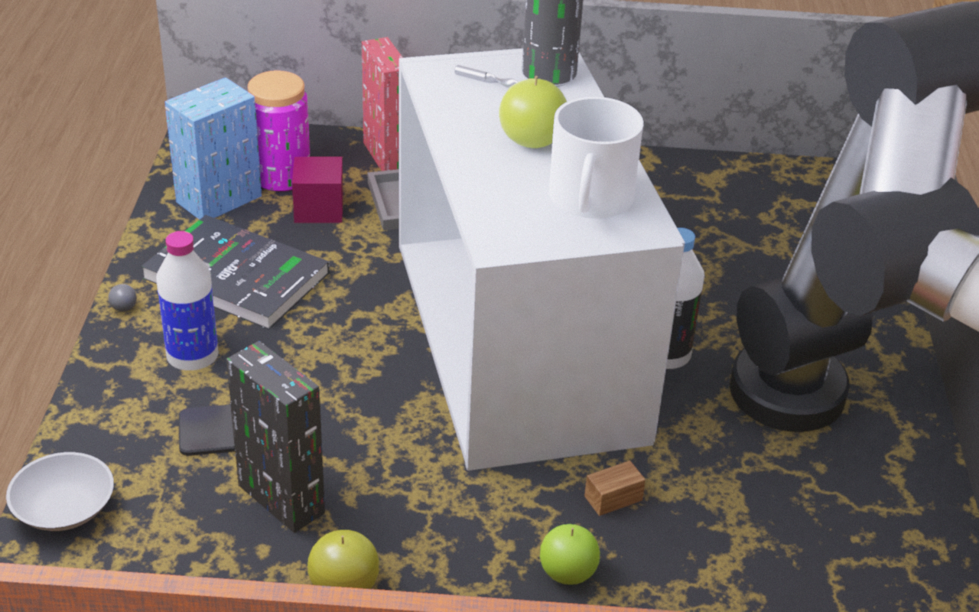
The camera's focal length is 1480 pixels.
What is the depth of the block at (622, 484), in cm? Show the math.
Physical span ≈ 6.5 cm
Endpoints: (587, 497), (643, 477)
Span in the image = sqrt((643 - 587)^2 + (497 - 477)^2) = 59 px
Distance = focal length * physical span / span in the image = 1480 * 6.5 / 59 = 163.1 cm
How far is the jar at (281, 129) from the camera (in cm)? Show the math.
Physical span ≈ 16.2 cm
Endpoints: (274, 71), (290, 189)
Span in the image = sqrt((290 - 274)^2 + (189 - 71)^2) = 119 px
Distance = focal length * physical span / span in the image = 1480 * 16.2 / 119 = 201.5 cm
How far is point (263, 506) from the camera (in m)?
1.576
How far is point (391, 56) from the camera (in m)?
2.008
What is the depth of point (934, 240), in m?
1.276
